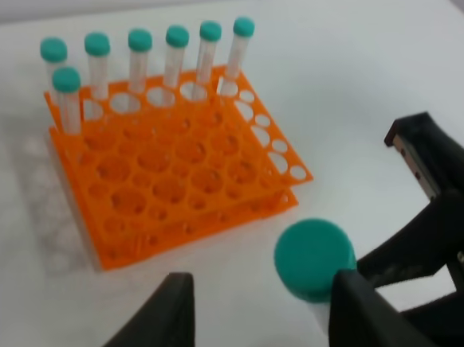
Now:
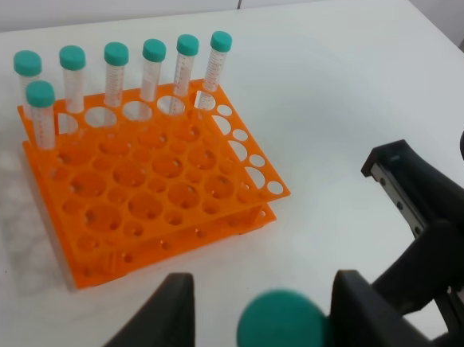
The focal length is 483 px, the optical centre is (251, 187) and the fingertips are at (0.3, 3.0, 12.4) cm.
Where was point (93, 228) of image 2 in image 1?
[119, 211]
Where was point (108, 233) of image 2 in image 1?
[133, 217]
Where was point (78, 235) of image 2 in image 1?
[104, 218]
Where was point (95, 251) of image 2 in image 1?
[120, 233]
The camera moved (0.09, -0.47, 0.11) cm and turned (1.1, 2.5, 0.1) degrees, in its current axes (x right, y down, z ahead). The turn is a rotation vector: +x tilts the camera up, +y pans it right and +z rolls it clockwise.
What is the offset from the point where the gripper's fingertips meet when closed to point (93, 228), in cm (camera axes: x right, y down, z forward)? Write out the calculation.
Same point in image 1: (119, 211)
Lens distortion: small
Corrected for the turn = (119, 211) rotated by (-1.1, -2.5, -0.1) degrees = (96, 221)
Parallax in y = 221 − 228 = -7 px, too small to triangulate
Depth by eye ≈ 36.5 cm
Right of the camera ≈ -11.8 cm
Down from the camera ≈ 3.0 cm
Offset = (right, down, depth) − fingertips = (-11.8, 3.0, 36.5) − (0.3, 3.0, 12.4) = (-12.1, 0.0, 24.1) cm
Is that point where the fingertips would close? no
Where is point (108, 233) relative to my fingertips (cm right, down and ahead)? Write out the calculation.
Same point in image 1: (133, 217)
Lens distortion: small
Corrected for the turn = (133, 217) rotated by (-1.1, -2.5, -0.1) degrees = (110, 227)
Parallax in y = 227 − 233 = -6 px, too small to triangulate
Depth by eye ≈ 36.7 cm
Right of the camera = (x − centre x) × depth / focal length = (108 − 251) × 36.7 / 483 = -10.9 cm
Down from the camera = (y − centre y) × depth / focal length = (233 − 187) × 36.7 / 483 = 3.5 cm
Offset = (right, down, depth) − fingertips = (-10.9, 3.5, 36.7) − (0.3, 3.0, 12.4) = (-11.2, 0.5, 24.3) cm
Is that point where the fingertips would close? no
